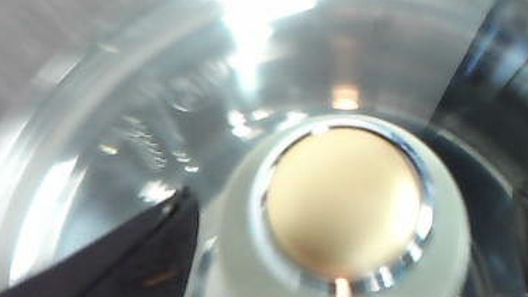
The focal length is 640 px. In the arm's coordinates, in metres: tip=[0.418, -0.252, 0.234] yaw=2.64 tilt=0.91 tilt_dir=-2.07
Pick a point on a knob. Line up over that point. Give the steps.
Knob: at (341, 251)
Spot straight below the gripper: (355, 245)
Gap right in the picture ≈ -0.004 m
Gap up in the picture ≈ -0.002 m
Picture right, in the arm's axes = (cos(yaw), sin(yaw)) = (cos(2.64), sin(2.64)) = (-0.877, 0.481)
Picture up, in the arm's axes = (-sin(yaw), cos(yaw)) = (-0.481, -0.877)
Move = gap right * picture right + gap up * picture up = -0.004 * (-0.877, 0.481) + (-0.002) * (-0.481, -0.877) = (0.004, 0.000) m
Goal = tip + move = (0.418, -0.252) + (0.004, 0.000) = (0.422, -0.252) m
Length of the move = sqrt(0.004^2 + 0.000^2) = 0.004 m
Lined up to begin with (within 0.02 m)? 0.004 < 0.02, so yes
